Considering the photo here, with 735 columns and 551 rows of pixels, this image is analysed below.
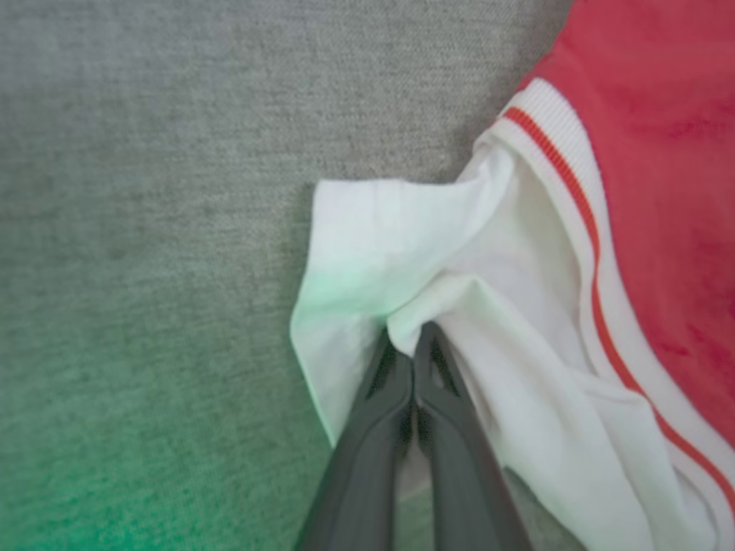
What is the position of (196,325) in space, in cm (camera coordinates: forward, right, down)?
(7.8, -3.0, 0.9)

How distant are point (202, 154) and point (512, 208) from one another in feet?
0.216

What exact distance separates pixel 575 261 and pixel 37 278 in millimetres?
108

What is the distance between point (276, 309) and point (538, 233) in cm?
6.2

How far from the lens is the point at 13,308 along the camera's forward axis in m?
0.073

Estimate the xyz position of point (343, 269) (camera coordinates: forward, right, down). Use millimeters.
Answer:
(79, -5, -1)

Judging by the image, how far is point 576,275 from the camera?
0.097 m

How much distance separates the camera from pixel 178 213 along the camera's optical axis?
0.078 metres

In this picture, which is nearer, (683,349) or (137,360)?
(137,360)

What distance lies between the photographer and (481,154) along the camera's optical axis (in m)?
0.090

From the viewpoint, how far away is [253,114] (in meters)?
0.082

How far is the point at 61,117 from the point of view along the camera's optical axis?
76mm

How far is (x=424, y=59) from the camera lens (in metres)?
0.089

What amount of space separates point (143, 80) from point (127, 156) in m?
0.015

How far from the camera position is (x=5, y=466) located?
7.2 cm

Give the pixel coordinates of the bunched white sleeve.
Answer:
(428,251)
